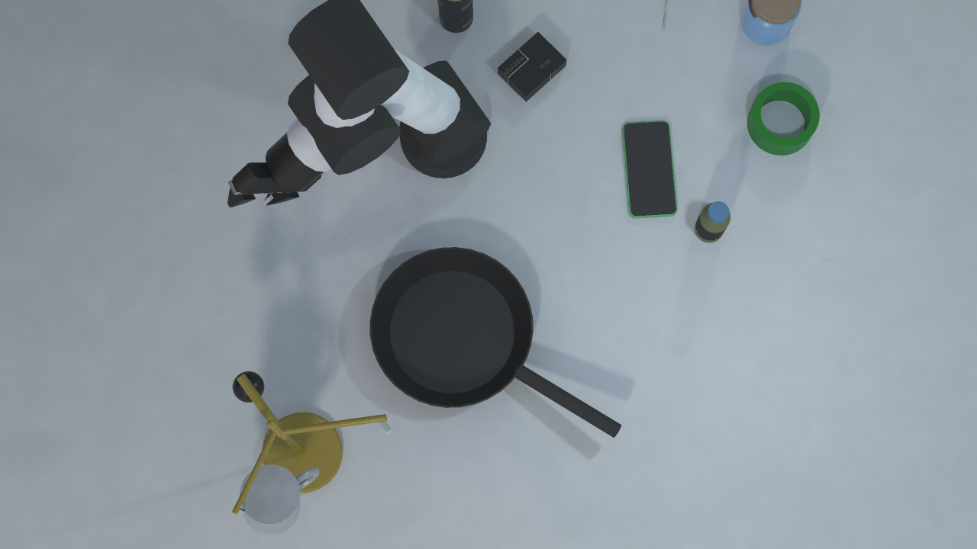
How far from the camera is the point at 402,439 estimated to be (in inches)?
88.45

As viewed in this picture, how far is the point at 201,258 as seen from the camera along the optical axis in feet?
7.571

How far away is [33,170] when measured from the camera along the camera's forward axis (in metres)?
2.338

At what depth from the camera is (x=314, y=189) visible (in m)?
2.331

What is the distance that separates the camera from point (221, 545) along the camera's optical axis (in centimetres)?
221.3

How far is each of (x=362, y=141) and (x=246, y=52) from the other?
55.2 cm

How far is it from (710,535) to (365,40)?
35.77 inches

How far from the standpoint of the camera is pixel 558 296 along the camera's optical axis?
90.29 inches

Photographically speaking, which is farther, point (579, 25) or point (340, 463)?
point (579, 25)

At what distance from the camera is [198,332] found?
2.282 m

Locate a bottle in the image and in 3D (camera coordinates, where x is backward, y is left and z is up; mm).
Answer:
(712,222), at (-2227, -326, 76)

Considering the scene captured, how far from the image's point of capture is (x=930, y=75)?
93.31 inches

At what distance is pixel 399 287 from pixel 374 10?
45.2 centimetres

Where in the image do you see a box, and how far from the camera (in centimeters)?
[532, 66], 234.4 centimeters

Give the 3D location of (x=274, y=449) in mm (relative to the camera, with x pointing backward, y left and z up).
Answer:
(-2230, 312, -255)

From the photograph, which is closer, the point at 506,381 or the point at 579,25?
the point at 506,381

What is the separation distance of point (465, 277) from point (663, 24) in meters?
0.510

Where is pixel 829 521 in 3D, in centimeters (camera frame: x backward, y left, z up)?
(-221.9, -49.5, -35.9)
